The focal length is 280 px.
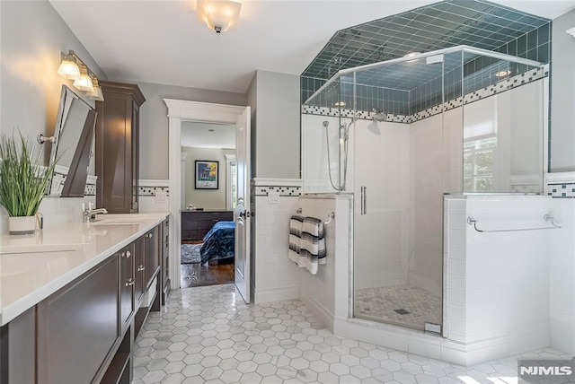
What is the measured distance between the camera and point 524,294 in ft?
6.44

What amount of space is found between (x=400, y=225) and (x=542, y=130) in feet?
4.51

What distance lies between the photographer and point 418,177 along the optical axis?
2.75 metres

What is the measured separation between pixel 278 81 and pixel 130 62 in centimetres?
147

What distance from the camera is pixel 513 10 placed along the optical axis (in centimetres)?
201

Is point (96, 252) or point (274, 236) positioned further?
point (274, 236)

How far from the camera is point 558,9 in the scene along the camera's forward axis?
1964 millimetres

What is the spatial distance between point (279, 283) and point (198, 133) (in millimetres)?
4134

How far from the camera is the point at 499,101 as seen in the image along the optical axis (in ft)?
7.85

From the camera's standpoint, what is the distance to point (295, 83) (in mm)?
3041

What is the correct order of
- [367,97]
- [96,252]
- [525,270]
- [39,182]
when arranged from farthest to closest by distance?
[367,97]
[525,270]
[39,182]
[96,252]

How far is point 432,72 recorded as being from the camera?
241 cm

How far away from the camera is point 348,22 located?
216cm

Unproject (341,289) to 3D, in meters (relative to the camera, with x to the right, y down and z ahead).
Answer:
(0.44, 0.78, 2.23)

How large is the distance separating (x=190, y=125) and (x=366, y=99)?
3633 mm

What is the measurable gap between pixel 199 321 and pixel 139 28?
247 centimetres

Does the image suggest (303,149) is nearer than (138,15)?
No

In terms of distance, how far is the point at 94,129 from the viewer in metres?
2.50

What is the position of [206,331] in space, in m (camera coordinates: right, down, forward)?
(-0.66, 1.13, 2.24)

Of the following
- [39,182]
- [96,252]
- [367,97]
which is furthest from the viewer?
[367,97]

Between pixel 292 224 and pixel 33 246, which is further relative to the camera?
pixel 292 224

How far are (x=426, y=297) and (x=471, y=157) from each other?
1227 millimetres

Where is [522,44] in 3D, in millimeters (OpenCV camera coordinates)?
(1956, -1230, 2307)
